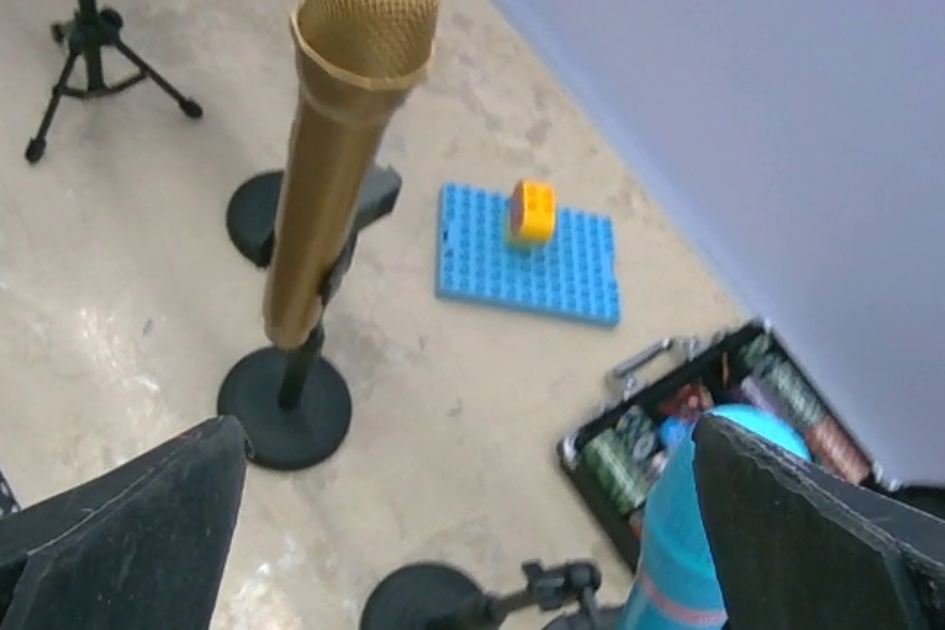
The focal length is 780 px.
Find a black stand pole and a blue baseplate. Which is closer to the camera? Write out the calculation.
Black stand pole: at (95, 27), depth ≈ 64.1 cm
Blue baseplate: at (551, 281), depth ≈ 77.7 cm
Compare the depths: 64.1 < 77.7
Closer: black stand pole
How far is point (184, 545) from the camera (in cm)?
11.6
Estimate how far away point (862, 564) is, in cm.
8.5
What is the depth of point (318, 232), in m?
0.334
